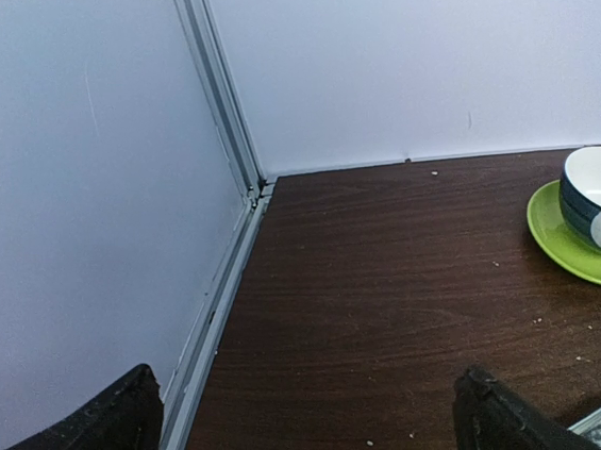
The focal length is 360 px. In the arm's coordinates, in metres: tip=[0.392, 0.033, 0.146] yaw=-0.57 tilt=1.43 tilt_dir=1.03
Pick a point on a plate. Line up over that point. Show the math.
Plate: pixel (600, 268)
Where the gripper would land: below the image
Error right in the image ≈ 0.226 m
Error up in the image ≈ 0.115 m
Image right, in the arm's axes = (cos(yaw), sin(yaw)) = (cos(-0.57), sin(-0.57)) = (0.842, -0.540)
Image up, in the arm's axes = (-sin(yaw), cos(yaw)) = (0.540, 0.842)
Move = error right × image right + error up × image up = 0.226 × (0.842, -0.540) + 0.115 × (0.540, 0.842) = (0.252, -0.025) m
Goal = tip + move = (0.392, 0.033) + (0.252, -0.025) = (0.644, 0.008) m
Length of the move = √(0.252² + (-0.025)²) = 0.253 m
Lined up before moving (within 0.02 m)? 0.253 ≥ 0.02, so no
